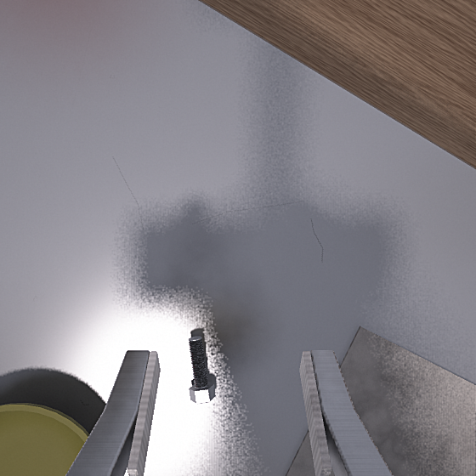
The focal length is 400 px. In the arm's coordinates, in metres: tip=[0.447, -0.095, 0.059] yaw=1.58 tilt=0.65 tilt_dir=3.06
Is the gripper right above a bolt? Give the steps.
Bolt: pixel (199, 371)
Where the gripper would land if it went straight down: (217, 301)
Gap right in the image: about -0.010 m
Gap up in the image: about -0.037 m
Image right, in the arm's axes = (cos(yaw), sin(yaw)) = (cos(1.58), sin(1.58)) = (-0.009, 1.000)
Image up, in the arm's axes = (-sin(yaw), cos(yaw)) = (-1.000, -0.009)
Move = gap right * image right + gap up * image up = -0.010 * (-0.009, 1.000) + (-0.037) * (-1.000, -0.009) = (0.037, -0.010) m
Target = tip + move = (0.447, -0.095) + (0.037, -0.010) = (0.484, -0.105) m
Distance to move = sqrt(0.037^2 + (-0.010)^2) = 0.038 m
Lined up (within 0.02 m)? 0.038 >= 0.02, so no
